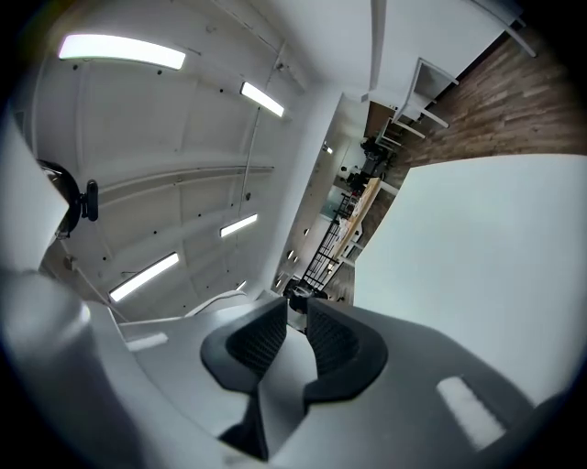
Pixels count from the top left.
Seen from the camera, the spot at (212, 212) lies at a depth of 9.5 ft.
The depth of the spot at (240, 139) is 8.0 ft.
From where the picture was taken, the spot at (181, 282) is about 9.3 ft away.
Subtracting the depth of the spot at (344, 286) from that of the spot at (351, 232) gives -4.6 ft.
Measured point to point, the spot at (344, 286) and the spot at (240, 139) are 12.5 ft apart.
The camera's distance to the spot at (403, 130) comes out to 10.6 ft.
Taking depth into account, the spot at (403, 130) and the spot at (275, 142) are 13.6 ft apart.
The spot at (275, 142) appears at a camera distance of 11.1 ft.
